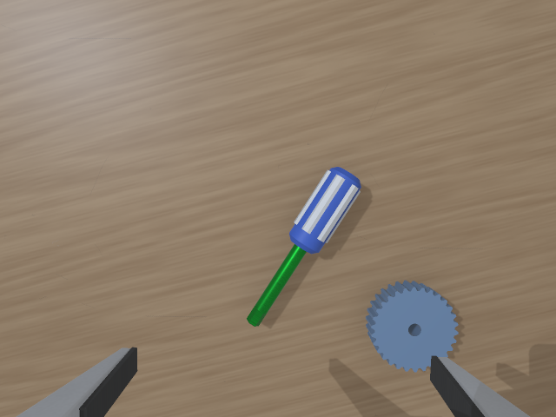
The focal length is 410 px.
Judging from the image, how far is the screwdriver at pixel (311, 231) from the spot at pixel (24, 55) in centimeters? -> 20.7 cm
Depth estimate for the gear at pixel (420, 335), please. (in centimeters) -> 24.1 cm
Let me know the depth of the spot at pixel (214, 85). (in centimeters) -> 25.0 cm
